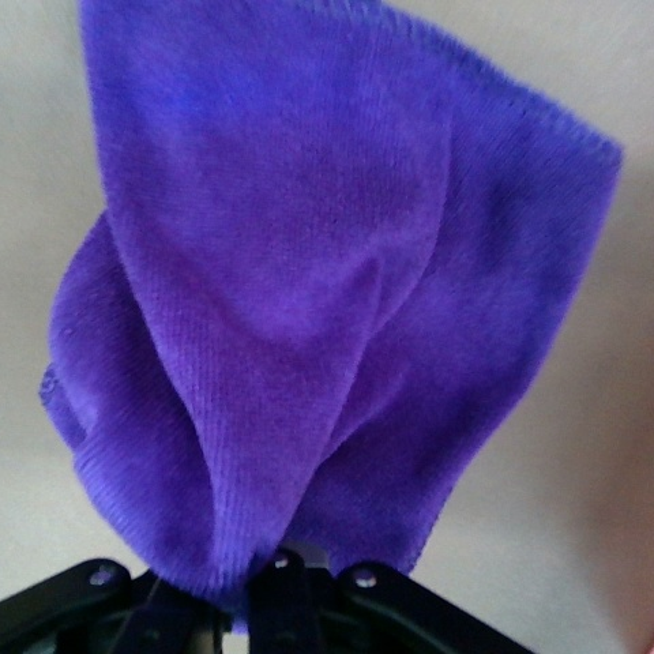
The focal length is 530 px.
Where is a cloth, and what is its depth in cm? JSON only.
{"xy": [315, 293], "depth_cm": 12.9}
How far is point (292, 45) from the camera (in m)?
0.123
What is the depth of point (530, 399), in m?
0.181
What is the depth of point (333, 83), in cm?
12.5
